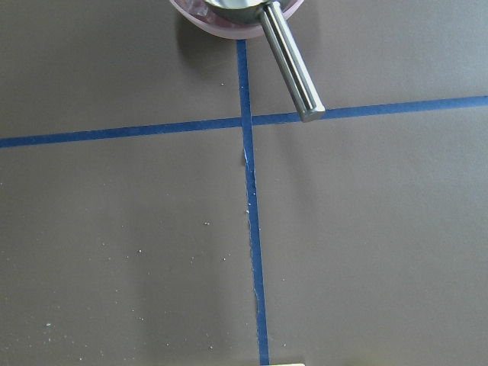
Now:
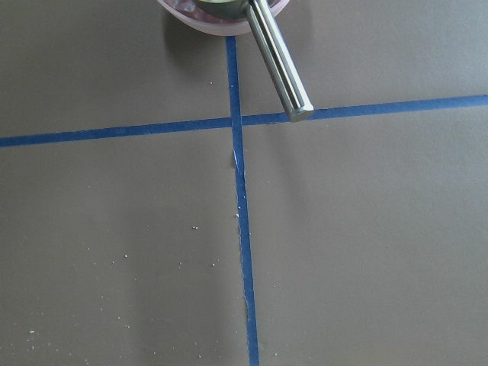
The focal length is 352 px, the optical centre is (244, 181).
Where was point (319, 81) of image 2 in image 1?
[327, 82]
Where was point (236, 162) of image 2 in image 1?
[246, 161]
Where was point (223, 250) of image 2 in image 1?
[233, 245]
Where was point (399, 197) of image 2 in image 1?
[403, 193]
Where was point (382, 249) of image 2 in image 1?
[387, 244]
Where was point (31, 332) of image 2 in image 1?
[48, 324]
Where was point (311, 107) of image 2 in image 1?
[323, 108]
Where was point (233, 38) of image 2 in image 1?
[244, 41]
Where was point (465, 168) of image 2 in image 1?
[466, 166]
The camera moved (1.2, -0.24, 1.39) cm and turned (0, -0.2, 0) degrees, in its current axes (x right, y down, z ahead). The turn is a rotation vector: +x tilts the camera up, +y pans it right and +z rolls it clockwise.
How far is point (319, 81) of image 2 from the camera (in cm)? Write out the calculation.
Same point in image 1: (327, 82)
Lens distortion: small
Without the rotation = (327, 82) rotated by (0, 0.2, 0) degrees = (328, 82)
Shift in x = 328 - 319 = 9 px, too small to triangulate
Estimated depth ≈ 35.3 cm
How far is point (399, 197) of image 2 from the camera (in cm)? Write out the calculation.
Same point in image 1: (403, 193)
Lens distortion: small
Without the rotation = (403, 193) rotated by (0, 0.2, 0) degrees = (404, 193)
Shift in x = 404 - 399 = 5 px, too small to triangulate
Estimated depth ≈ 34.8 cm
